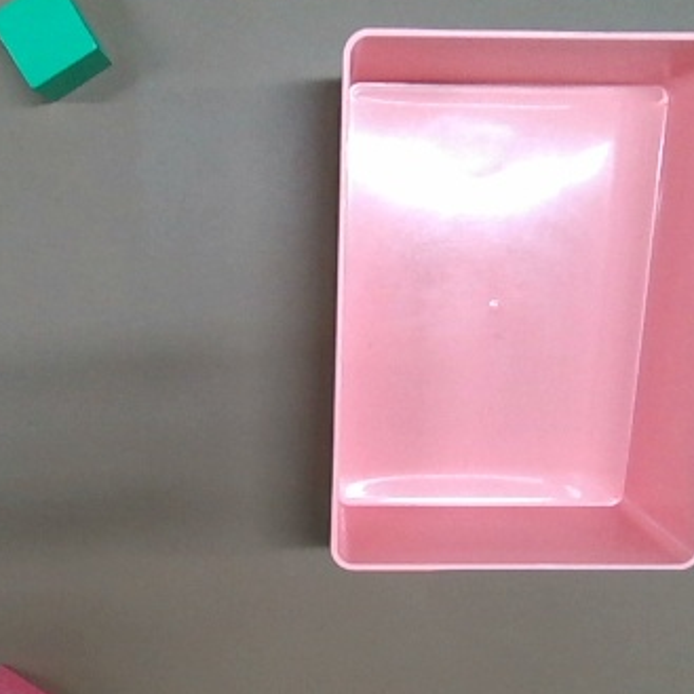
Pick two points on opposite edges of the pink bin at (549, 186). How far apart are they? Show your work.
Actual size: about 32.5 cm
Edges: (545, 566), (557, 33)
Size in pixels = sqrt((557 - 545)^2 + (566 - 33)^2) = 533 px
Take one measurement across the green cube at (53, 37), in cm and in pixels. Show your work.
Actual size: about 4.9 cm
Edges: (16, 61), (84, 18)
Size in pixels = sqrt((84 - 16)^2 + (61 - 18)^2) = 80 px
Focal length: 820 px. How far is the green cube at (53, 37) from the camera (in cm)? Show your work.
Distance = focal length * actual size / size in pixels = 820 * 4.9 / 80 = 50.2 cm
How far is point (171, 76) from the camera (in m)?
0.543
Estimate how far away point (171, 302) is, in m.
0.582
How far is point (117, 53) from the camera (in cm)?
54.0
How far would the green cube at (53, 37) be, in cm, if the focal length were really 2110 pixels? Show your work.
Distance = focal length * actual size / size in pixels = 2110 * 4.9 / 80 = 129.2 cm
